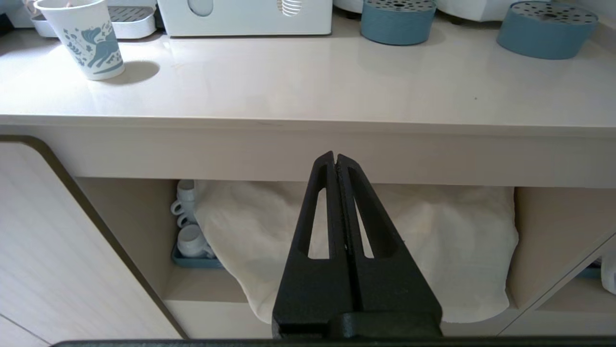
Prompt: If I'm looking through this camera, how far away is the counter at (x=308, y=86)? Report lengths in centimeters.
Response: I'd say 40.4 cm.

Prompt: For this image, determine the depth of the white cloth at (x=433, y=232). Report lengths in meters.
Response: 0.631 m from the camera.

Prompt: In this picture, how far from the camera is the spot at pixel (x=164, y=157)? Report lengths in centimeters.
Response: Estimated at 39.4 cm.

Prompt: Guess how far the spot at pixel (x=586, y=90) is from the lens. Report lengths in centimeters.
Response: 40.1 cm.

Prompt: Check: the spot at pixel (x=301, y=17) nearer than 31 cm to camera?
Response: nope

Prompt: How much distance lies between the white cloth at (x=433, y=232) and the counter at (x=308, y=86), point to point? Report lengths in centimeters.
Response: 40.8 cm

